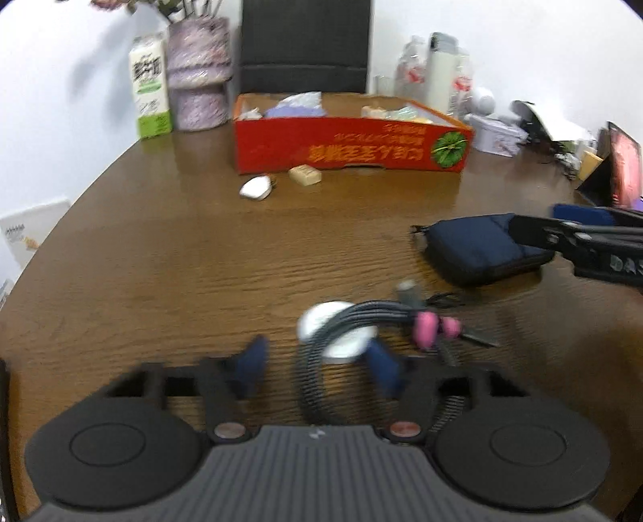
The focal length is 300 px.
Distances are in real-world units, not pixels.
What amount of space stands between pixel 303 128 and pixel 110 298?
0.262m

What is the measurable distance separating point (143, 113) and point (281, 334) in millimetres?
575

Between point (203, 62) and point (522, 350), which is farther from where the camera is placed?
point (203, 62)

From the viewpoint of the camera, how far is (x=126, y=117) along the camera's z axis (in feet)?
1.793

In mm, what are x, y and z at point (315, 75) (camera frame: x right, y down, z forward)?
(-9, -369, 487)

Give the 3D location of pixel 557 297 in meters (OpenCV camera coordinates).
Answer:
(0.213, 0.025, 0.206)

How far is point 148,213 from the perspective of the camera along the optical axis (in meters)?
0.278

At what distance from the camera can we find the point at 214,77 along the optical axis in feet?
1.491

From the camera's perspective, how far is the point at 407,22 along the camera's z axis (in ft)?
1.634

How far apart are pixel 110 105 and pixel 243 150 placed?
53.2 centimetres

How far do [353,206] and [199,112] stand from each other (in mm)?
416

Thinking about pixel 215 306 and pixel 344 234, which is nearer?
pixel 215 306

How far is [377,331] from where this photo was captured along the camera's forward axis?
175 millimetres

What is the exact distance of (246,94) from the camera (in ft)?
1.501

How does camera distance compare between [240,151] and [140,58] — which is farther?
[140,58]

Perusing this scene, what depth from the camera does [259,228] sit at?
257 millimetres

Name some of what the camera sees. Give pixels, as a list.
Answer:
- coiled black cable (326, 333)

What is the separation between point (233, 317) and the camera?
0.183 meters
